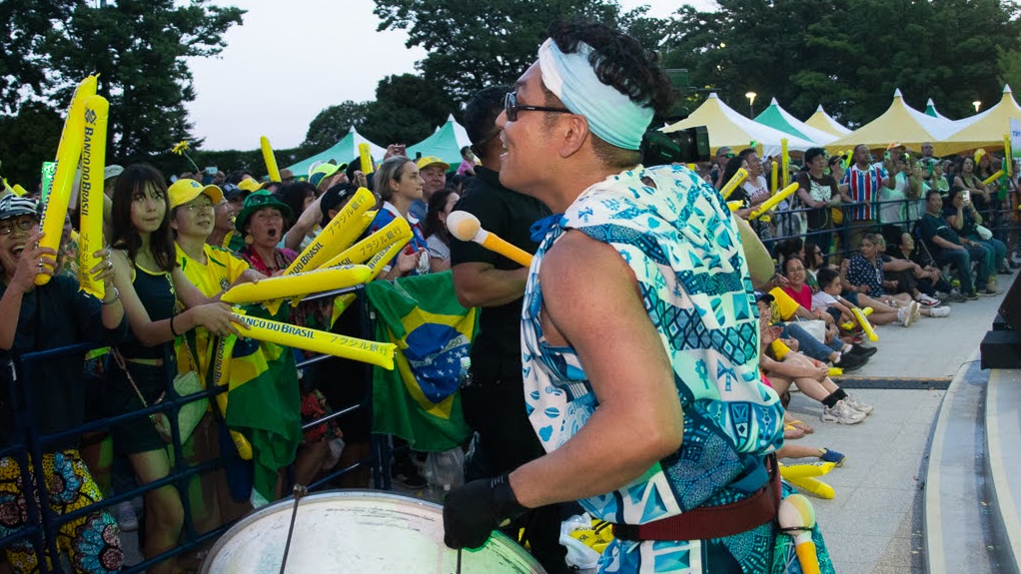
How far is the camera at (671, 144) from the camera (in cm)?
228.5
